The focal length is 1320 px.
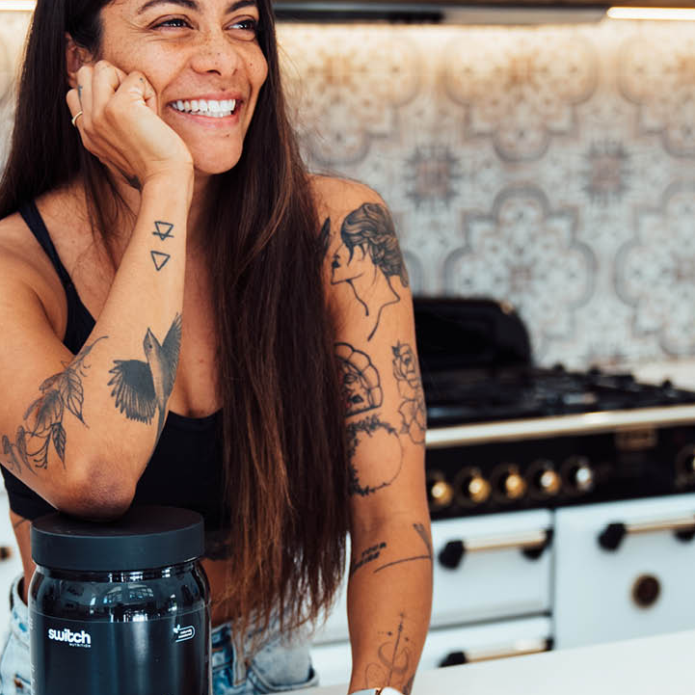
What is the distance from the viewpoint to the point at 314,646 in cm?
236

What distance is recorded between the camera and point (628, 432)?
2551mm

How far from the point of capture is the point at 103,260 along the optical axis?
1.35 m

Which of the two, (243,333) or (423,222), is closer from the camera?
(243,333)

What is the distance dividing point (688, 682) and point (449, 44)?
2087mm

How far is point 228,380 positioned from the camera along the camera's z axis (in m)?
1.32

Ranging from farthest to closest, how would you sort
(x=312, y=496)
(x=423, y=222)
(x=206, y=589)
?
(x=423, y=222)
(x=312, y=496)
(x=206, y=589)

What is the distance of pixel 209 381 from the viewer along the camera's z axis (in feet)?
4.52

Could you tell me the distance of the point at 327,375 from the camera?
1.34 metres

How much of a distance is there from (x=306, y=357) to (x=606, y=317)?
2.03 meters

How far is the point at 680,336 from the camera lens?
10.9 ft

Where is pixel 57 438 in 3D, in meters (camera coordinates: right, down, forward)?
(-0.23, 0.07, 1.04)

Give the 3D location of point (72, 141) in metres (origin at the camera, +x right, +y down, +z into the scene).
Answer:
(-0.28, -0.21, 1.36)

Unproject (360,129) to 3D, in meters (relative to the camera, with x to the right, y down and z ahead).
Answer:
(0.03, -0.49, 2.98)

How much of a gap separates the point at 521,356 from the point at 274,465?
6.00ft

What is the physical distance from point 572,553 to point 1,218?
1515mm

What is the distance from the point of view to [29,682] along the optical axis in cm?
126

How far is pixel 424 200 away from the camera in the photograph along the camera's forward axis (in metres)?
3.05

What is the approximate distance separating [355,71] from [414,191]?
304mm

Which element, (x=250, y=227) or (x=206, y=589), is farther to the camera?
(x=250, y=227)

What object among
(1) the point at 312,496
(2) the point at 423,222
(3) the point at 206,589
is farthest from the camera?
(2) the point at 423,222

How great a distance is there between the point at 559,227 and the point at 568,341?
0.92 feet

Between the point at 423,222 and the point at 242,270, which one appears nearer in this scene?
the point at 242,270
